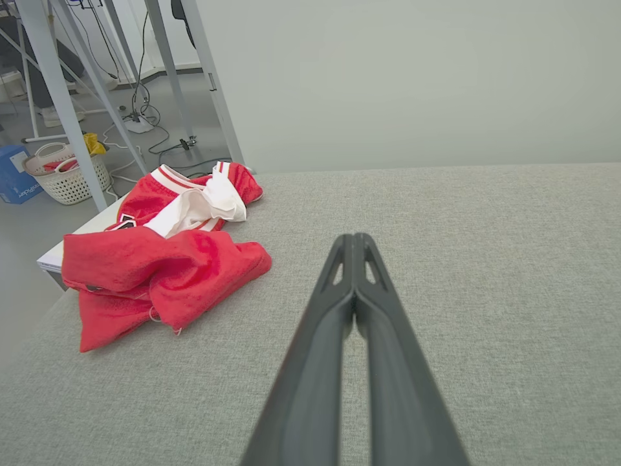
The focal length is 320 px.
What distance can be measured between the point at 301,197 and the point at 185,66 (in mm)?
3056

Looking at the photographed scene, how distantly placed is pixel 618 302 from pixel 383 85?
19.73 inches

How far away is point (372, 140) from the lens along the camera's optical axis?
2.145 feet

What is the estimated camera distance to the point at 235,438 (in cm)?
21.0

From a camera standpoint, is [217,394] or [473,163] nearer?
[217,394]

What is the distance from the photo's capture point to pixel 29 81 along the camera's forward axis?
6.206ft

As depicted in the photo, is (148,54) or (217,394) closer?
(217,394)

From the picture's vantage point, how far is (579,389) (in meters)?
0.186

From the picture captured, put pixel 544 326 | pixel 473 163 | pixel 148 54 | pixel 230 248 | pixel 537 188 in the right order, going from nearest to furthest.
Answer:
pixel 544 326 → pixel 230 248 → pixel 537 188 → pixel 473 163 → pixel 148 54

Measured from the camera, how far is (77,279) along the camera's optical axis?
0.251 metres

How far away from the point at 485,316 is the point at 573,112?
0.539m

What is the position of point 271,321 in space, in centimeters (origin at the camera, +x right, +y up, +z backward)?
(-3.2, -7.4, -26.9)

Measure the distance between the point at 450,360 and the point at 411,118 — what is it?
0.512 m

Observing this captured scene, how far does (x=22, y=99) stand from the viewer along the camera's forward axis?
224.8cm

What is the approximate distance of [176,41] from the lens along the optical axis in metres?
2.682

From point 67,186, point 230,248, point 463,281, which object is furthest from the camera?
point 67,186

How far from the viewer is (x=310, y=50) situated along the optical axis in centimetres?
56.7

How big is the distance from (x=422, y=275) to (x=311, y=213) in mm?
152

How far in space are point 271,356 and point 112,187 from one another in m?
1.383

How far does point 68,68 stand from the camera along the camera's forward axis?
6.362ft

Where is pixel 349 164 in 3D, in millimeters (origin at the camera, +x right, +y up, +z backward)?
(89, 157, -705)

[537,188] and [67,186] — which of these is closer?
[537,188]

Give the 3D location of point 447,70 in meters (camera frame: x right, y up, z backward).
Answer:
(0.247, 0.293, -0.533)
